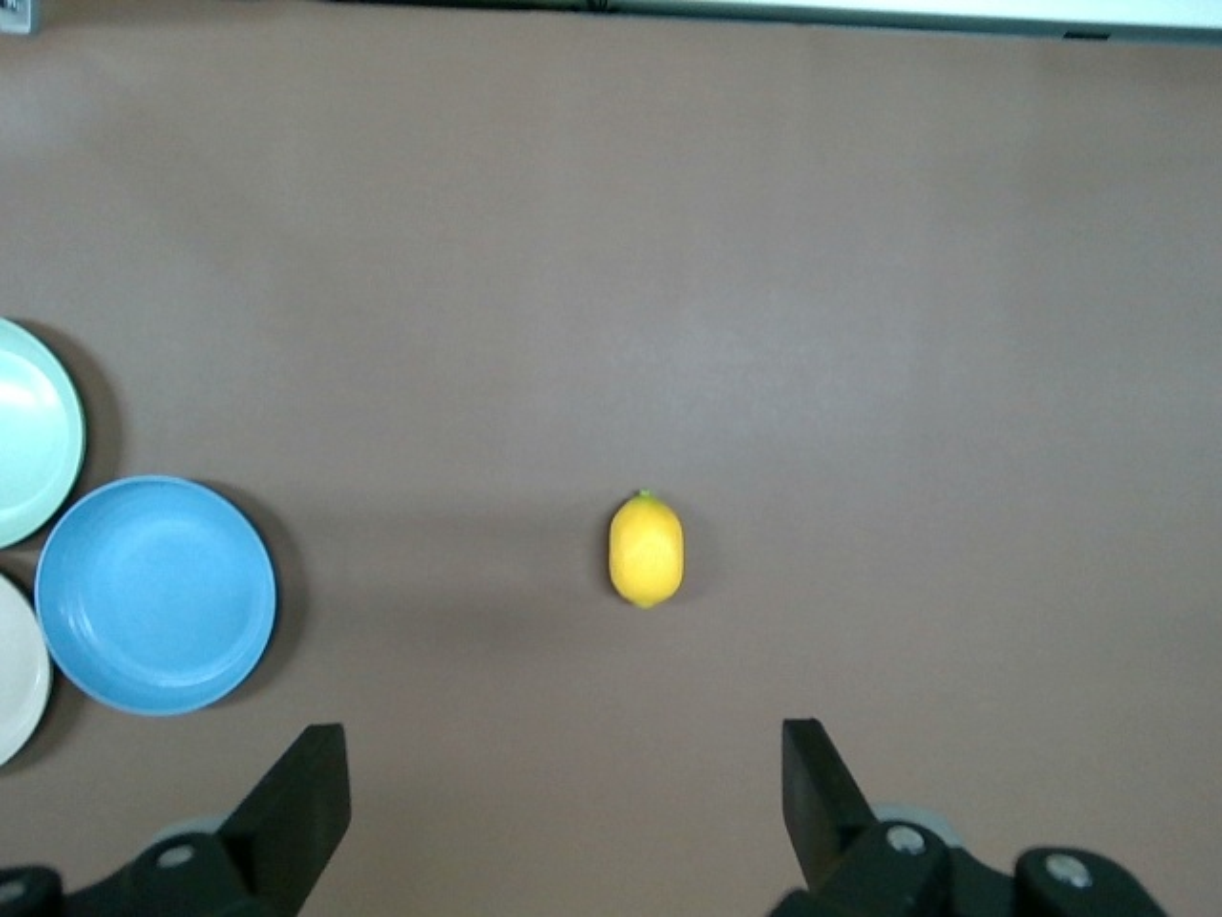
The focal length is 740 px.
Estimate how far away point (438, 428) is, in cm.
61.6
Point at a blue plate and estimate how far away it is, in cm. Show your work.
Location: (155, 583)
Edge pixels: (35, 595), (275, 595)
Size in pixels = 275 - 35 = 240 px
Real size ~ 19.5 cm
Distance from the camera = focal length * real size / size in pixels = 740 * 19.5 / 240 = 60.1 cm
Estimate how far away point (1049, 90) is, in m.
0.60
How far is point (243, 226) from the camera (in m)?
0.61
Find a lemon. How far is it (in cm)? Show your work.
Location: (646, 533)
Edge pixels: (646, 491), (646, 606)
Size in pixels = 606 - 491 = 115 px
Real size ~ 8.9 cm
Distance from the camera = focal length * real size / size in pixels = 740 * 8.9 / 115 = 57.3 cm
